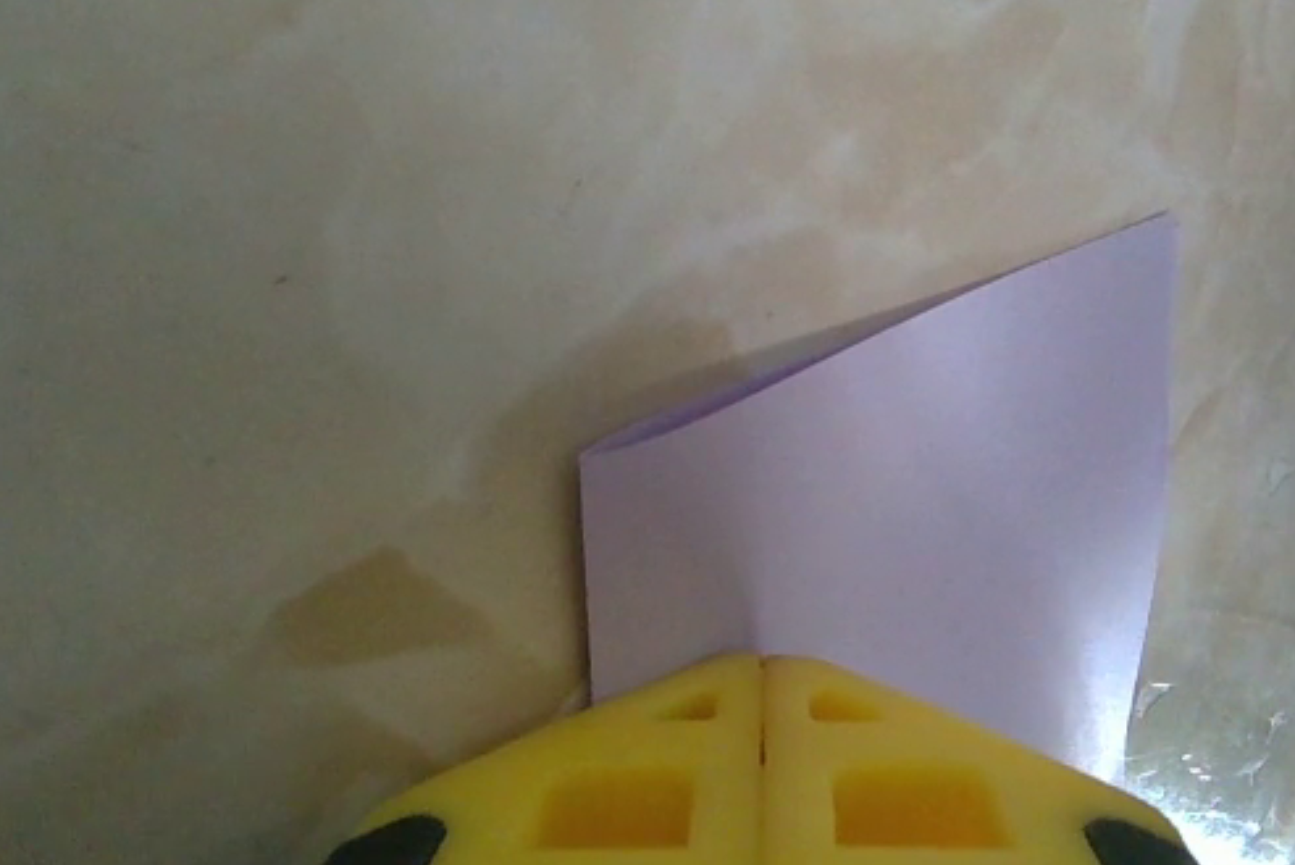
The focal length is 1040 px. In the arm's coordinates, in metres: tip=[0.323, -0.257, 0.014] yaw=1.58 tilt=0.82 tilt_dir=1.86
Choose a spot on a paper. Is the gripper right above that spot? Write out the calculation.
Paper: pixel (923, 506)
Going straight down, the gripper lands at: (747, 701)
Error right in the image ≈ 0.025 m
Error up in the image ≈ 0.012 m
Image right, in the arm's axes = (cos(yaw), sin(yaw)) = (cos(1.58), sin(1.58)) = (-0.009, 1.000)
Image up, in the arm's axes = (-sin(yaw), cos(yaw)) = (-1.000, -0.009)
Move = error right * image right + error up * image up = 0.025 * (-0.009, 1.000) + 0.012 * (-1.000, -0.009) = (-0.012, 0.025) m
New position = tip + move = (0.323, -0.257) + (-0.012, 0.025) = (0.311, -0.232) m
Distance to move = sqrt((-0.012)^2 + 0.025^2) = 0.028 m
Lined up (within 0.02 m)? 0.028 >= 0.02, so no
